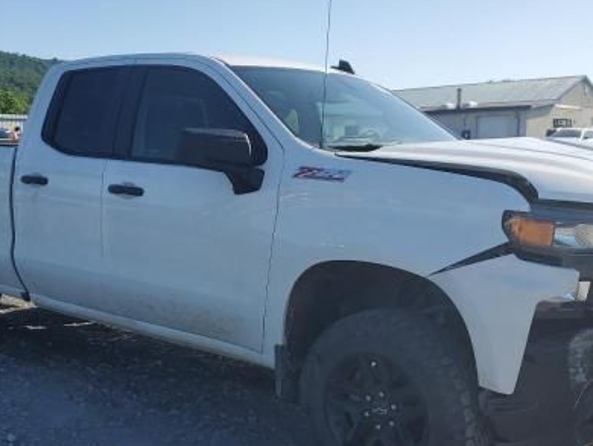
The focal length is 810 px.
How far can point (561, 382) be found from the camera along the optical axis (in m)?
3.08

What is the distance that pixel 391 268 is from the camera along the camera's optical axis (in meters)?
3.52

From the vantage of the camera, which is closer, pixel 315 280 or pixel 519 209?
pixel 519 209

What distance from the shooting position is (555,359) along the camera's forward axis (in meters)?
3.06

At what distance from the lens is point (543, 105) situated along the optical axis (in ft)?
174

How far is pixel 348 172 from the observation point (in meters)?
3.61

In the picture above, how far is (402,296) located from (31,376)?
2802 millimetres

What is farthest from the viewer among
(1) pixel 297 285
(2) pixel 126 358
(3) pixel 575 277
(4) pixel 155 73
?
(2) pixel 126 358

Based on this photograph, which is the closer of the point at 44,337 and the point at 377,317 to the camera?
the point at 377,317

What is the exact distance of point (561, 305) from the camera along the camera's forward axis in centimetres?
305

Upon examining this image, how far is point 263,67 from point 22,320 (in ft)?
11.6

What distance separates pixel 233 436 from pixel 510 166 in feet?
6.97

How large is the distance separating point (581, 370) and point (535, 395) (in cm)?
19

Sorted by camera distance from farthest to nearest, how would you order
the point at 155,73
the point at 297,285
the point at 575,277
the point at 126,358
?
the point at 126,358
the point at 155,73
the point at 297,285
the point at 575,277

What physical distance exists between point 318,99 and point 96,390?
7.53ft

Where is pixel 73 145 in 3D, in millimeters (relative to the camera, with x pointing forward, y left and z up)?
(4958, 1362, 473)

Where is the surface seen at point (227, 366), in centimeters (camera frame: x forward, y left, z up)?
(555, 48, -99)

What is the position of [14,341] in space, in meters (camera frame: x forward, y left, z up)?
(6.19, 2.18, -0.92)

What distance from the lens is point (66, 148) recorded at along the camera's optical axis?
16.3ft

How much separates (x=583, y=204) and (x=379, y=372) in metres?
1.10

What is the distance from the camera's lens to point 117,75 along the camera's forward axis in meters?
4.91

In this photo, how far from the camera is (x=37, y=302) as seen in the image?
5275 mm
